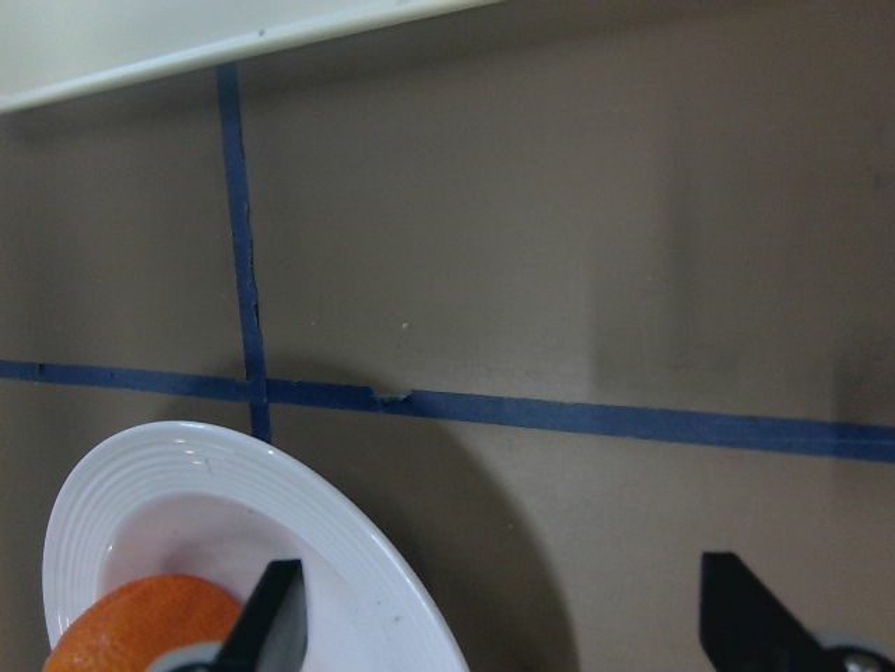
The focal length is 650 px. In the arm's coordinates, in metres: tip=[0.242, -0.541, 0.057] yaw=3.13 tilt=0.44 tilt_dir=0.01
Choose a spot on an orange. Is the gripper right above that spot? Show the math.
Orange: at (157, 615)
Going straight down, the gripper lands at: (564, 490)
Error right in the picture: about -0.152 m
Error up in the picture: about -0.058 m
Picture right, in the arm's axes = (cos(yaw), sin(yaw)) = (cos(3.13), sin(3.13)) = (-1.000, 0.012)
Picture up, in the arm's axes = (-sin(yaw), cos(yaw)) = (-0.012, -1.000)
Move = error right * picture right + error up * picture up = -0.152 * (-1.000, 0.012) + (-0.058) * (-0.012, -1.000) = (0.153, 0.056) m
New position = tip + move = (0.242, -0.541) + (0.153, 0.056) = (0.395, -0.485) m
Length of the move = sqrt(0.153^2 + 0.056^2) = 0.163 m
Lined up (within 0.02 m)? 0.163 >= 0.02, so no
